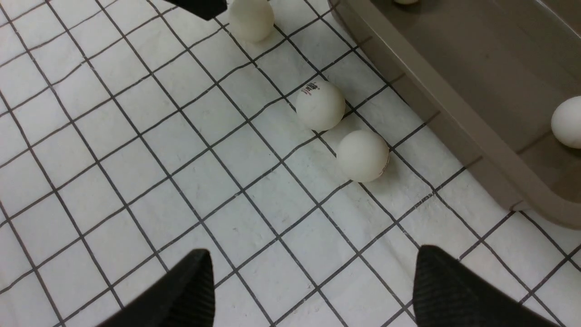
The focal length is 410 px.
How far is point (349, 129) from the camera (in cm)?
34.7
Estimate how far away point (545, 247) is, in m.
0.30
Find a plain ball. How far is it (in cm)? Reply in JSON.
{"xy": [361, 150], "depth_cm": 30.3}
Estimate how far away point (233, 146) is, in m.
0.34
